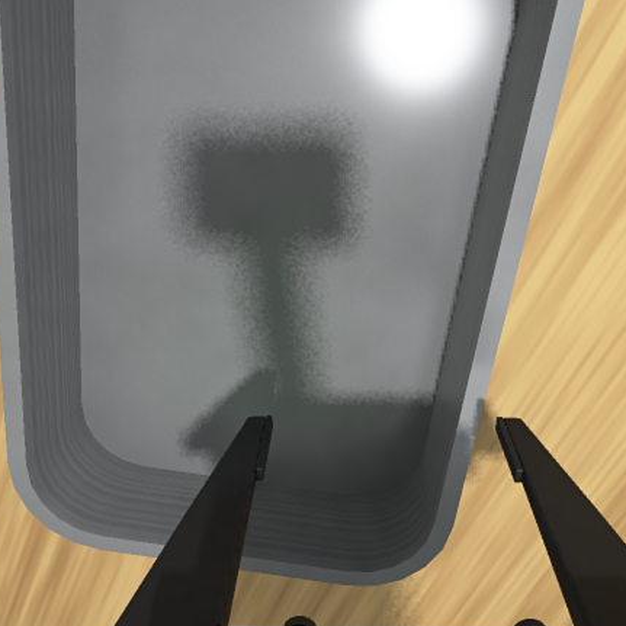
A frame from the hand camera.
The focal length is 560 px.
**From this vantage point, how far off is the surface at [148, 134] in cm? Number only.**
18.8

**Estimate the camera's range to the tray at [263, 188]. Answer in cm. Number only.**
19.1

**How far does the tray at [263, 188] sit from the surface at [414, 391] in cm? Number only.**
9.6

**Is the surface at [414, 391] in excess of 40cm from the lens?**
Nope

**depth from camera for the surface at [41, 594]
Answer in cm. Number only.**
27.8

